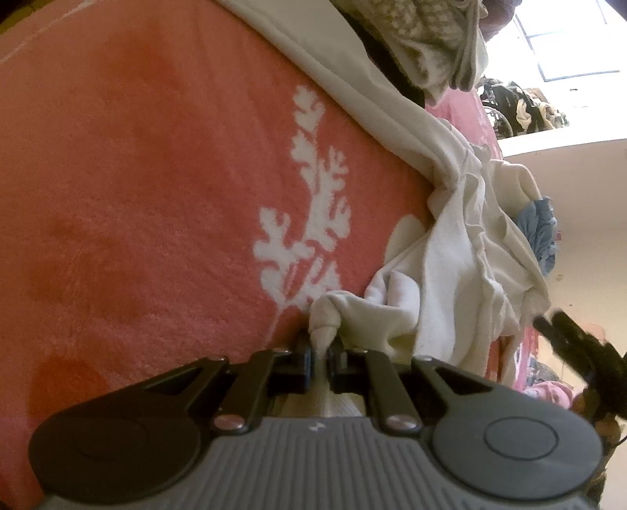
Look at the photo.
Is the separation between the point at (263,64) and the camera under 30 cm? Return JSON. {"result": true}
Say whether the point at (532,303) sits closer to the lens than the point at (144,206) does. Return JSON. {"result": false}
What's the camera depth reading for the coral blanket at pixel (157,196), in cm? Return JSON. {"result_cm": 10.4}
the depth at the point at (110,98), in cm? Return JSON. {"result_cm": 8.6}
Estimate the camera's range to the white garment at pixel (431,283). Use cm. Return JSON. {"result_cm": 19.6}
